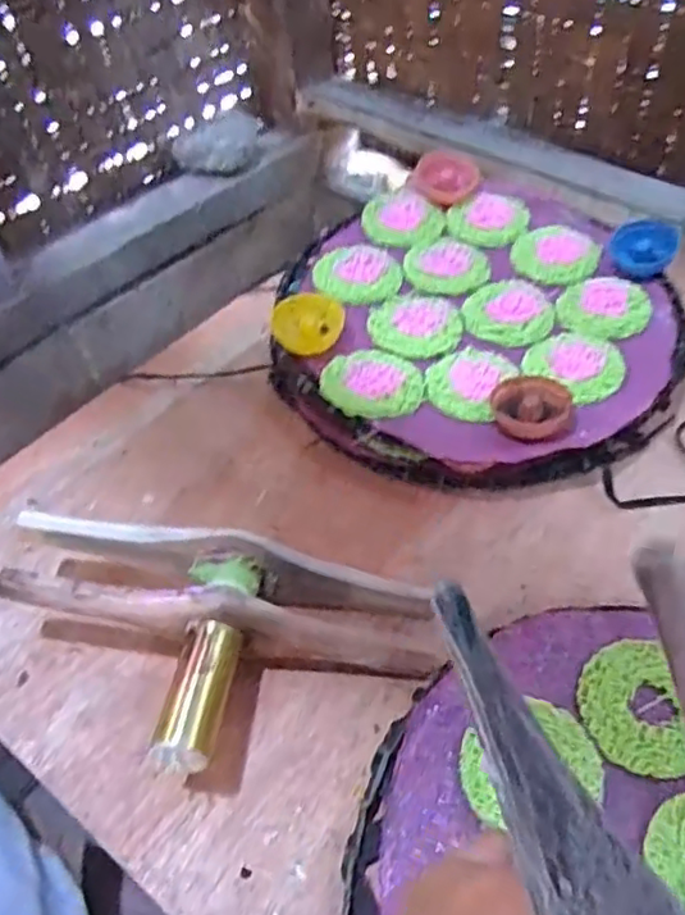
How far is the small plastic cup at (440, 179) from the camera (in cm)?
76.8
